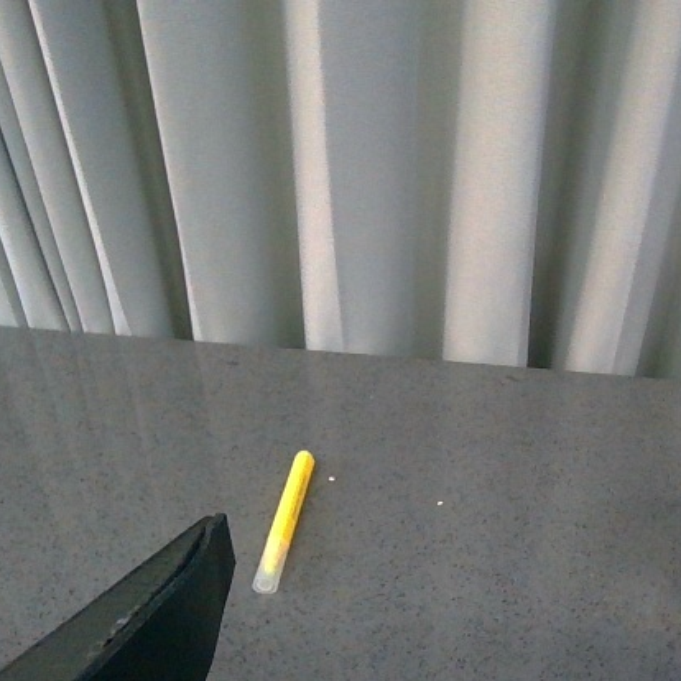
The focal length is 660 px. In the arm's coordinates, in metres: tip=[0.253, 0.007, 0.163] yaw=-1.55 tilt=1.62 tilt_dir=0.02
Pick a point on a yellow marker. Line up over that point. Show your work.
Yellow marker: pixel (278, 538)
Going straight down, the gripper lands: below the picture
Error right in the picture: about -0.101 m
Error up in the picture: about 0.264 m
Picture right, in the arm's axes = (cos(yaw), sin(yaw)) = (cos(-1.55), sin(-1.55)) = (0.021, -1.000)
Picture up, in the arm's axes = (-sin(yaw), cos(yaw)) = (1.000, 0.021)
Move = error right * picture right + error up * picture up = -0.101 * (0.021, -1.000) + 0.264 * (1.000, 0.021) = (0.262, 0.107) m
Target = tip + move = (0.253, 0.007) + (0.262, 0.107) = (0.515, 0.114) m
Length of the move = sqrt(0.262^2 + 0.107^2) = 0.283 m
Lined up before moving (within 0.02 m)? 0.283 >= 0.02, so no
